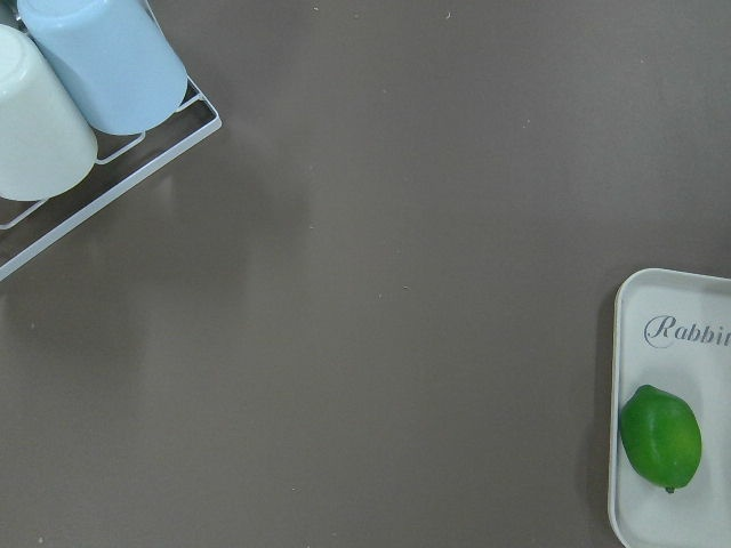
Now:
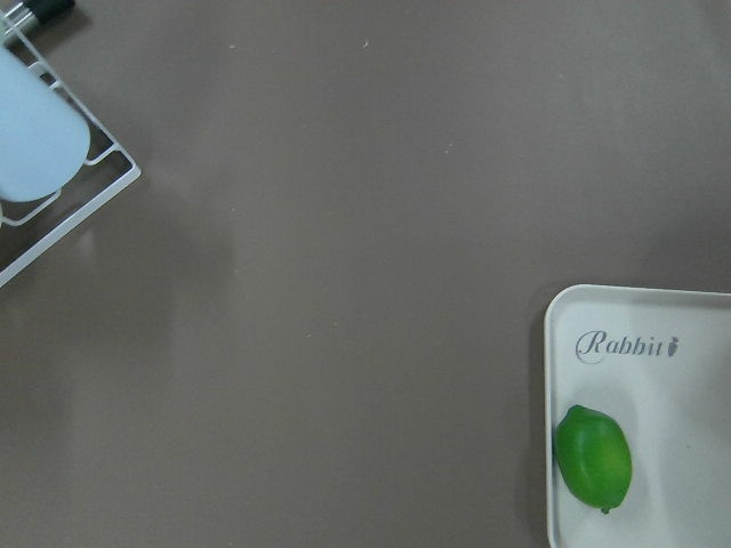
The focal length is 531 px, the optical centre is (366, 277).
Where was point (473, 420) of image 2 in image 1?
[538, 393]
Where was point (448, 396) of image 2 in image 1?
[514, 367]
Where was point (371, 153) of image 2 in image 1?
[450, 122]
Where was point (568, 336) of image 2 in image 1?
[637, 318]
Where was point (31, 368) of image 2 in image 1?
[105, 305]
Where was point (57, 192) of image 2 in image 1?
[142, 135]
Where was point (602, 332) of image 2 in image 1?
[671, 318]
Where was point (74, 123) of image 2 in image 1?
[175, 64]
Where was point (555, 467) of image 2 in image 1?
[619, 444]
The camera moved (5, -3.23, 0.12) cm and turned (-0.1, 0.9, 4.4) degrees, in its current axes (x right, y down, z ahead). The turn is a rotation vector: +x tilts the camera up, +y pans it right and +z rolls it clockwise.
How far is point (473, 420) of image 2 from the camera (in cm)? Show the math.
Same point in image 1: (538, 393)
Lens distortion: small
Without the rotation = (538, 393) rotated by (0.1, -0.9, -4.4) degrees = (537, 378)
Disparity in x = 537 - 473 = 64 px
Pixels from centre = 537 - 366 = 171 px
Depth = (focal length * move right - pixels from centre * move ahead) / disparity = (531 * 5 - 171 * 0.12) / 64 = (2655 - 20.52) / 64 = 2634.48 / 64 = 41.2 cm
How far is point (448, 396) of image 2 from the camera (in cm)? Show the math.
Same point in image 1: (514, 367)
Lens distortion: small
Without the rotation = (514, 367) rotated by (0.1, -0.9, -4.4) degrees = (511, 354)
Disparity in x = 511 - 448 = 63 px
Pixels from centre = 511 - 366 = 145 px
Depth = (focal length * move right - pixels from centre * move ahead) / disparity = (531 * 5 - 145 * 0.12) / 63 = (2655 - 17.4) / 63 = 2637.6 / 63 = 41.9 cm
